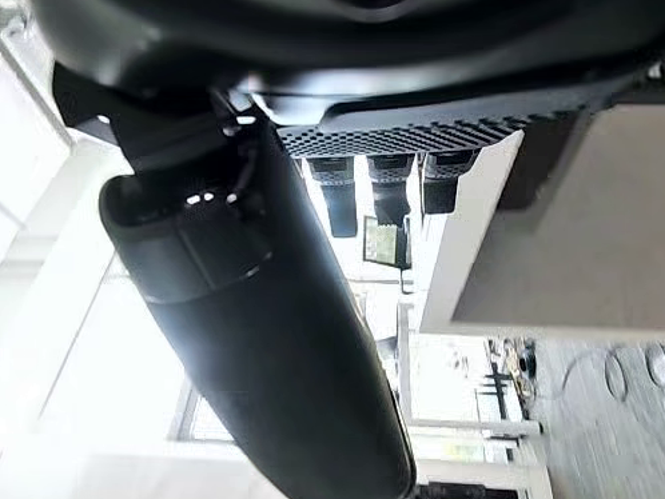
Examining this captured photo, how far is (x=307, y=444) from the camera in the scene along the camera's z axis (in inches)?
2.95

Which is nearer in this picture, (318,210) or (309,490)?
(309,490)

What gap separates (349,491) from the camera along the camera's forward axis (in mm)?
82

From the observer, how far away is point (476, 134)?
0.074m

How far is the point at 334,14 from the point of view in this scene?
0.046 meters

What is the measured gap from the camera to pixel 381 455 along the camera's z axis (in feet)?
0.264

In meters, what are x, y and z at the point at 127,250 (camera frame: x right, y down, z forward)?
(-0.029, 0.000, 0.058)

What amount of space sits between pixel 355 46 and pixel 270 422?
61 millimetres

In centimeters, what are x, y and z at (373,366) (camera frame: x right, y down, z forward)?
(0.7, 2.2, 7.6)

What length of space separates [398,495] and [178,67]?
90mm

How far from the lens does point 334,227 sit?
6.81 inches

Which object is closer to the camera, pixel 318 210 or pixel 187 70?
pixel 187 70

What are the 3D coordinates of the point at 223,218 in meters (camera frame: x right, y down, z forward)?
(-0.015, -0.004, 0.056)

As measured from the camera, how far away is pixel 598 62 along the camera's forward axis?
50mm

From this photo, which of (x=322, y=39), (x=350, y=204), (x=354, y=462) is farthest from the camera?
(x=350, y=204)

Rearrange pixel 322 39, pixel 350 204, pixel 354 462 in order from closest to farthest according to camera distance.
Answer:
pixel 322 39, pixel 354 462, pixel 350 204

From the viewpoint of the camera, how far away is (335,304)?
6.8 centimetres

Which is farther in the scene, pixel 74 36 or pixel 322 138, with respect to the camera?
pixel 322 138

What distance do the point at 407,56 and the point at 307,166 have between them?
0.098 meters

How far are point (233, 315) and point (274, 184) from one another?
21 millimetres

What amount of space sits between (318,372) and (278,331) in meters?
0.011

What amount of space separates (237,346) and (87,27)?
0.046 m

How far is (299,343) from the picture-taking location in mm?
66
